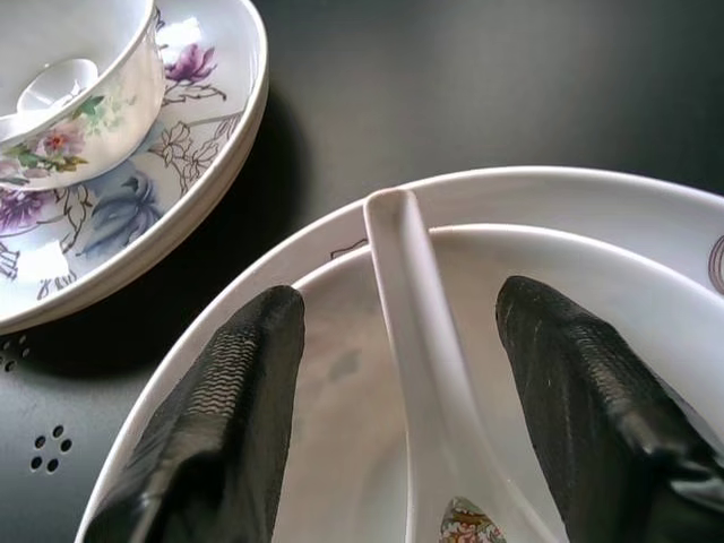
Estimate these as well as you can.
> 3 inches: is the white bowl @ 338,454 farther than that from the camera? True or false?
true
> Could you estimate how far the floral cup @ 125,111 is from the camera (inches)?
7.1
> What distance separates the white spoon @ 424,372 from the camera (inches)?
4.1
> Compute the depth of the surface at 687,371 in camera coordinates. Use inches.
3.8
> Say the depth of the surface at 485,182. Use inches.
5.2
